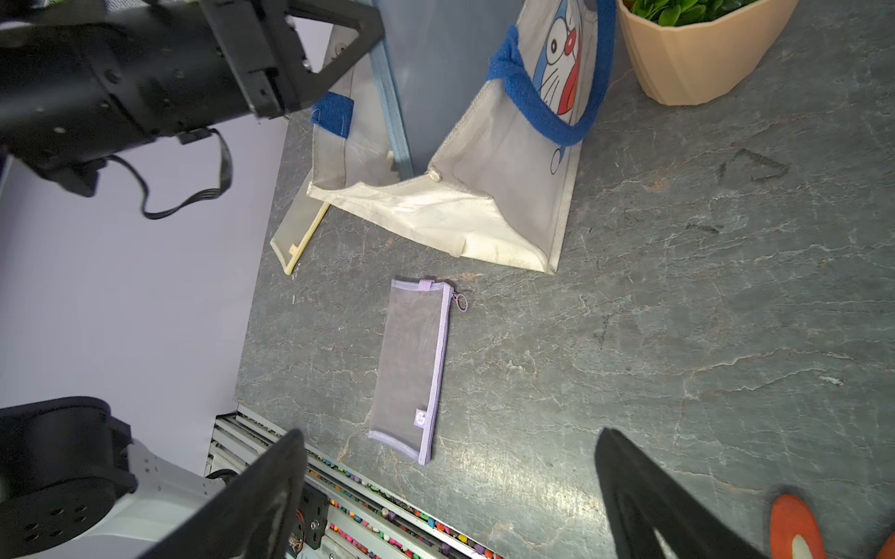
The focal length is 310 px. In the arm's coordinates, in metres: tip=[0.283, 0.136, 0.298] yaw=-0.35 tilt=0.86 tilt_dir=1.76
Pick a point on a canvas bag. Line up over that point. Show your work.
Canvas bag: pixel (483, 206)
Where the gripper would land: (591, 383)
Error right in the picture ~ -0.042 m
Error up in the picture ~ 0.133 m
Picture right, in the arm's axes = (cos(yaw), sin(yaw)) = (cos(-0.35), sin(-0.35)) = (0.939, -0.343)
Picture up, in the arm's axes = (-sin(yaw), cos(yaw)) = (0.343, 0.939)
Move = error right * picture right + error up * picture up = -0.042 * (0.939, -0.343) + 0.133 * (0.343, 0.939) = (0.006, 0.139) m
New position = tip + move = (0.283, 0.136) + (0.006, 0.139) = (0.289, 0.275) m
Distance to move = sqrt(0.006**2 + 0.139**2) = 0.139 m
Lined up before the move (within 0.02 m)? 0.139 >= 0.02, so no
